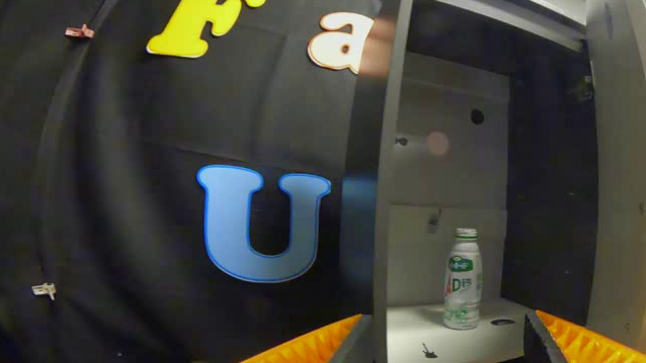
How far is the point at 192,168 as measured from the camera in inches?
28.65

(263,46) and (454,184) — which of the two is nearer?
(454,184)

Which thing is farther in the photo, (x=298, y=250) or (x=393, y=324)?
(x=298, y=250)

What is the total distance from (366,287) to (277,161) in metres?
0.477

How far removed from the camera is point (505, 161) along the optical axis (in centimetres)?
65.1

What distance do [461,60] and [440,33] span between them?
0.489 feet

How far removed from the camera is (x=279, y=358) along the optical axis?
0.365ft

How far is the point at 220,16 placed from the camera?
77.5cm

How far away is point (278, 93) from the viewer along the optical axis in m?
0.791

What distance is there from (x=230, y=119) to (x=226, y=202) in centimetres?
21.6

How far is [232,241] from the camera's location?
0.729 m

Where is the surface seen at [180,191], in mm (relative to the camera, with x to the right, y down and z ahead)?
(-344, 30, 720)

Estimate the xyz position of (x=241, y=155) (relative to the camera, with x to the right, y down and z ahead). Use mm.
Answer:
(-197, -66, 753)

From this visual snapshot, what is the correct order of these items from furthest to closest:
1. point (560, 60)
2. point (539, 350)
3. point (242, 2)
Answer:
point (242, 2) → point (560, 60) → point (539, 350)

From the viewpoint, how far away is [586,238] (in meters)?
0.389

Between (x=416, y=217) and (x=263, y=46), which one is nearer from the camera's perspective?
(x=416, y=217)

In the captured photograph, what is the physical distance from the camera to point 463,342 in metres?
0.395

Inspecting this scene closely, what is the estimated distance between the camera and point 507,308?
530 mm

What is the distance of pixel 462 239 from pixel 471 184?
7.56 inches

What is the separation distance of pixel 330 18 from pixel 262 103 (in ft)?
1.212

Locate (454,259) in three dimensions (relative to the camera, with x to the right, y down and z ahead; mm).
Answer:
(211, 153, 497)

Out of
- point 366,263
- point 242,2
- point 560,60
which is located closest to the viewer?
point 366,263

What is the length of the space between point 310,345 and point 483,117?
69.2 centimetres
